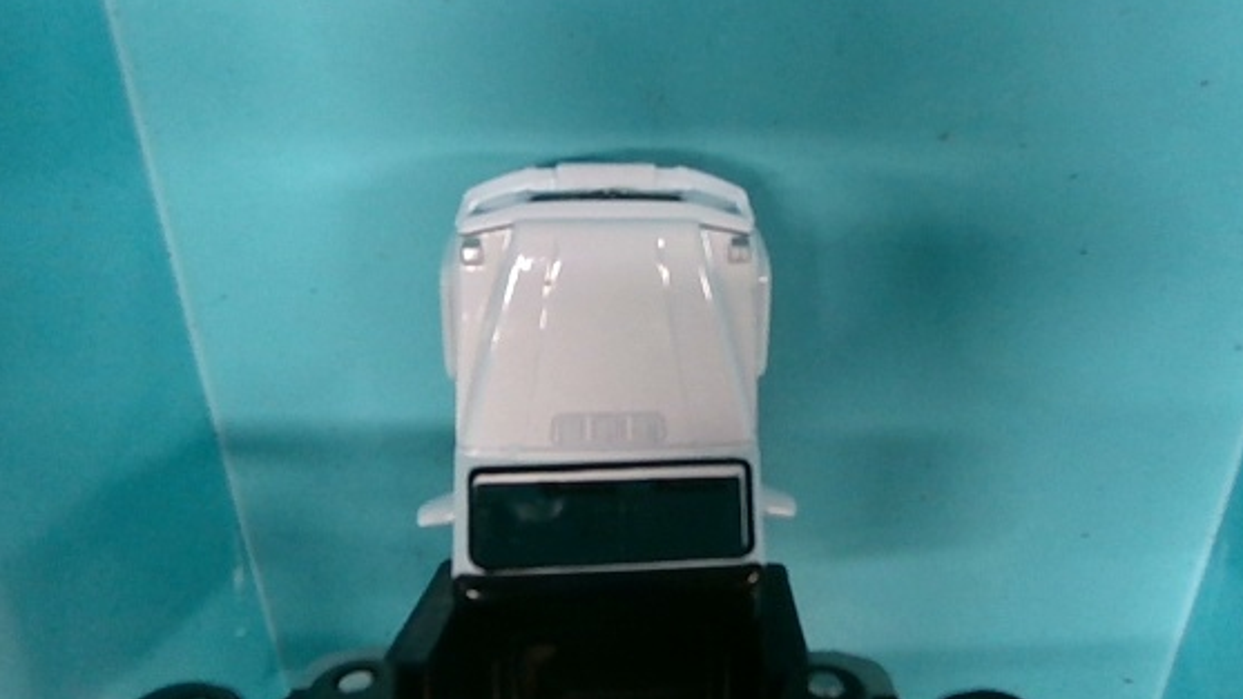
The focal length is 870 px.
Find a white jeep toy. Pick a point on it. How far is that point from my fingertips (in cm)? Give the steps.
Where the fingertips would meet: at (617, 613), depth ≈ 16.4 cm
White jeep toy: at (603, 284), depth ≈ 12.5 cm
Ahead = object depth - fingertip depth = 12.5 - 16.4 = -3.9 cm
Right of the fingertips ≈ 0.1 cm
Down from the fingertips ≈ -6.2 cm
Straight-line distance = sqrt(ahead^2 + right^2 + down^2) = sqrt((-3.9)^2 + 0.1^2 + (-6.2)^2) = 7.3 cm
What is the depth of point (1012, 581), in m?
0.198
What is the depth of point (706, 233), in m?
0.128
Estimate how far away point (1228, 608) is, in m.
0.189
